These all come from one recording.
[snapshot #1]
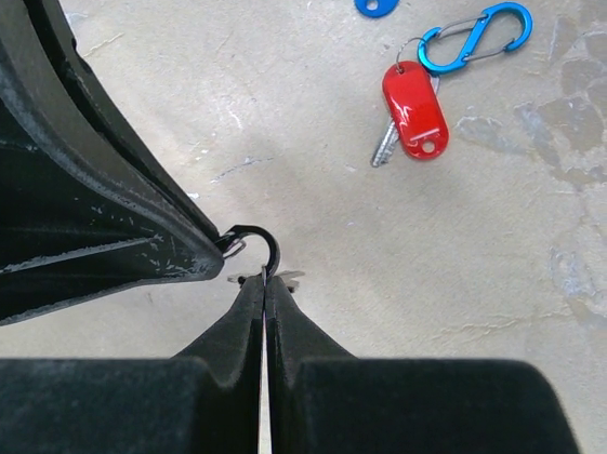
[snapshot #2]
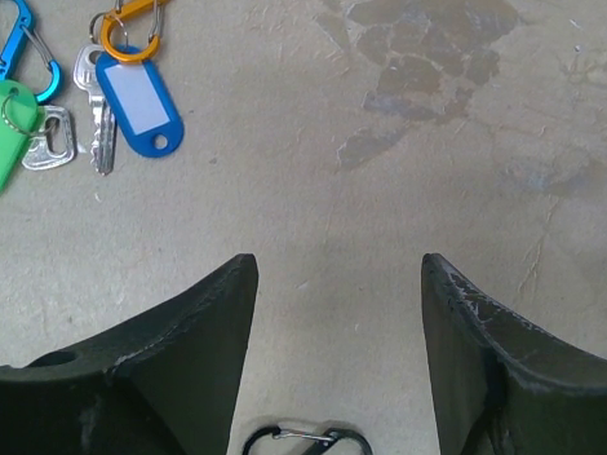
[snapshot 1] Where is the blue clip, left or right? Right
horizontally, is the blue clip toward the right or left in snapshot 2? Left
